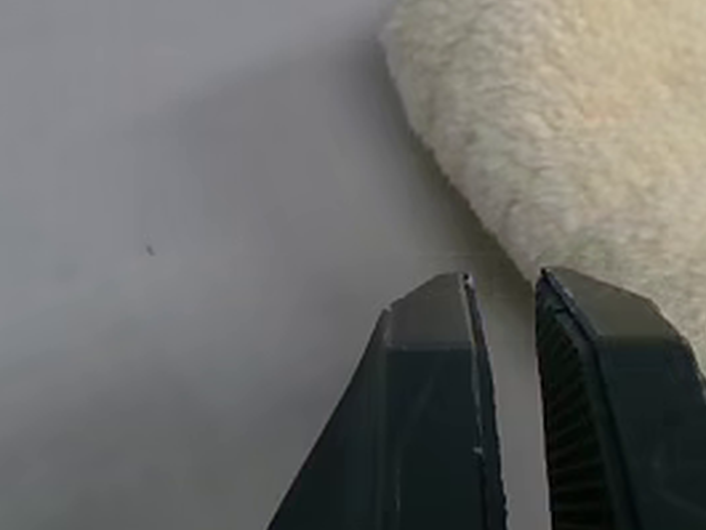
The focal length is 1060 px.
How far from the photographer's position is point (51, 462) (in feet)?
0.473

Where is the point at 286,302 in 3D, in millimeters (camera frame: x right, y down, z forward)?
(-10, 6, 160)

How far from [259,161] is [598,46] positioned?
0.230ft

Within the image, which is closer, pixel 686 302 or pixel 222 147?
pixel 686 302

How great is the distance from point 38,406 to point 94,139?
0.057 metres

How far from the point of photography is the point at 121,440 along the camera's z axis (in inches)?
5.75

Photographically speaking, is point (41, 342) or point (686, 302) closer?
point (686, 302)

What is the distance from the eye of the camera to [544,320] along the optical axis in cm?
9.2

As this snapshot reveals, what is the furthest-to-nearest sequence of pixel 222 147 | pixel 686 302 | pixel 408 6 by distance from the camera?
1. pixel 222 147
2. pixel 408 6
3. pixel 686 302

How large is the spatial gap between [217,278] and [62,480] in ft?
0.128

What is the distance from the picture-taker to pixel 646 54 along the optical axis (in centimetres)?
13.1

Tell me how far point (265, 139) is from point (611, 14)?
73 mm

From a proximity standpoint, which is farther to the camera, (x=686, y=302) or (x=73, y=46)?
(x=73, y=46)

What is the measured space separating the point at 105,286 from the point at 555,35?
0.261ft

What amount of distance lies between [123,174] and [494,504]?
0.424 ft

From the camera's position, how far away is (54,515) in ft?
0.453

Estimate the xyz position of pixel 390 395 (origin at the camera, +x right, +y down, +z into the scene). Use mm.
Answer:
(3, 9, 75)

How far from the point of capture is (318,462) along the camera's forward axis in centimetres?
7.2

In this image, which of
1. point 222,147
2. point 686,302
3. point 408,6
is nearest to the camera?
point 686,302

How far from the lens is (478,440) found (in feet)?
0.232

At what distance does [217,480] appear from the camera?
0.459ft

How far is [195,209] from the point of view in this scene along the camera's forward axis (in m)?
0.176

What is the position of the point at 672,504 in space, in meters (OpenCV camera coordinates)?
(0.020, 0.015, 0.065)
